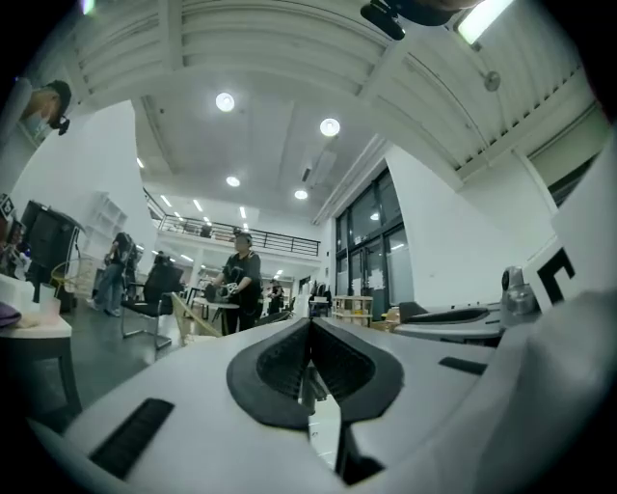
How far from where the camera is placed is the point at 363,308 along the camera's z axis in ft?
7.414

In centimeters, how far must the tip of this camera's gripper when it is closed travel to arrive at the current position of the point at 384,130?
171.3

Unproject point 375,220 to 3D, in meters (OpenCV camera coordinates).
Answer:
(1.900, -0.747, 3.962)

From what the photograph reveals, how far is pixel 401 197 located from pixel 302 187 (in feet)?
13.268

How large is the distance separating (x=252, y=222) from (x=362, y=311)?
5.773 metres

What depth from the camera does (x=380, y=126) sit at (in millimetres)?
1087

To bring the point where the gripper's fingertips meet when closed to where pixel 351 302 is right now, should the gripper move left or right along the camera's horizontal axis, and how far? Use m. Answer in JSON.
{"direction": "right", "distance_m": 0.676}

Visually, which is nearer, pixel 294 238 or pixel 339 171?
pixel 339 171

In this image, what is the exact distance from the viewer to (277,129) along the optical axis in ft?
11.884

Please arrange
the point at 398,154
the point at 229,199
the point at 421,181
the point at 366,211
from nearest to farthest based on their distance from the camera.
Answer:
the point at 421,181, the point at 398,154, the point at 366,211, the point at 229,199

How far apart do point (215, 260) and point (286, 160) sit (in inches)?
195.78

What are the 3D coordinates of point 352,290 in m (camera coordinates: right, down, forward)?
(1.343, 1.403, 4.375)

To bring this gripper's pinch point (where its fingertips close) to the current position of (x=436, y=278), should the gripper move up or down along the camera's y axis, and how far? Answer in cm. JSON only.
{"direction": "down", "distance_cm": 44.9}

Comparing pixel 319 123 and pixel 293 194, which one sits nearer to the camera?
pixel 319 123

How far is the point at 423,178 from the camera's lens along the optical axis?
2185 millimetres

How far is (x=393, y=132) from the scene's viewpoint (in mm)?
1109

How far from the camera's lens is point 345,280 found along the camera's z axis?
15.977ft

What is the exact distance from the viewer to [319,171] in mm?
4653

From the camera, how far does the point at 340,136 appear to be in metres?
3.616

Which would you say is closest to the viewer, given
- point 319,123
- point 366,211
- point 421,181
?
point 421,181

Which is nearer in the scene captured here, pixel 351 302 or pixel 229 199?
pixel 351 302

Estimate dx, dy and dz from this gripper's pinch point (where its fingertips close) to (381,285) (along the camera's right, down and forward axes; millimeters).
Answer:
(1766, 908, 3226)

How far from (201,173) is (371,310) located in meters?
7.394

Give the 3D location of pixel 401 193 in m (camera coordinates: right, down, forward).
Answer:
(1.945, -1.121, 2.693)

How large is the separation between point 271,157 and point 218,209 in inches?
132.01

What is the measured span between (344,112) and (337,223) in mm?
5156

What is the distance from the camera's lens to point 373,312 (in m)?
3.371
